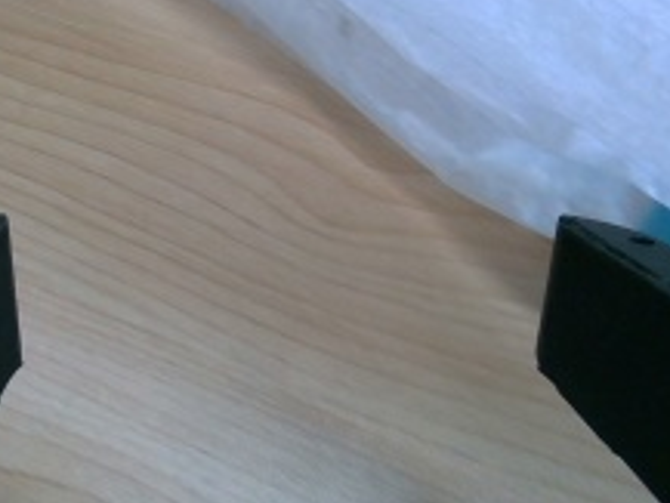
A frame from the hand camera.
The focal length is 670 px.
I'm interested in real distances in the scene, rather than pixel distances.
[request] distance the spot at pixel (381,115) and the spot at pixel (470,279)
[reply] 2.4 in
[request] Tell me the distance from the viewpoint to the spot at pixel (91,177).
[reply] 6.8 in
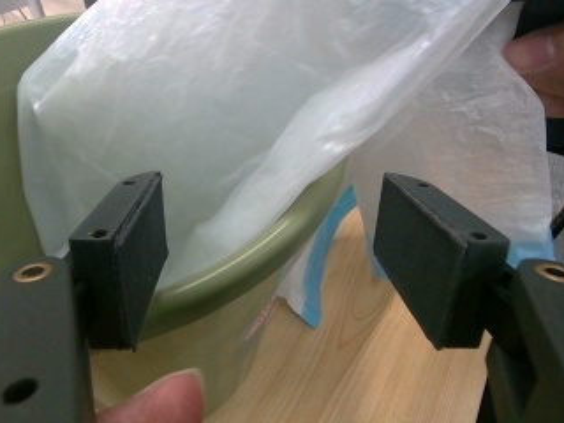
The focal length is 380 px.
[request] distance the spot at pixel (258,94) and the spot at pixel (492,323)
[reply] 4.9 in
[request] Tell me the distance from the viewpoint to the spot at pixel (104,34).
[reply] 6.9 in
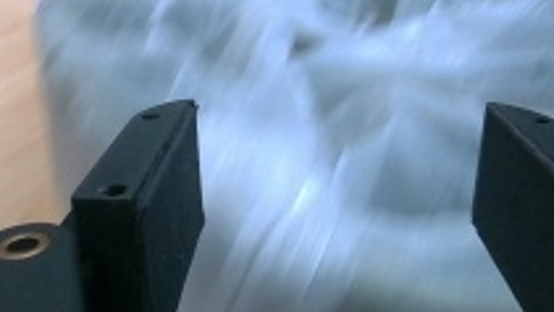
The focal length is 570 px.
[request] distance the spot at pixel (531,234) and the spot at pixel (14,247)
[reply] 3.0 in
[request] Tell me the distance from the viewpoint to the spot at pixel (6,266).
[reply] 2.8 in
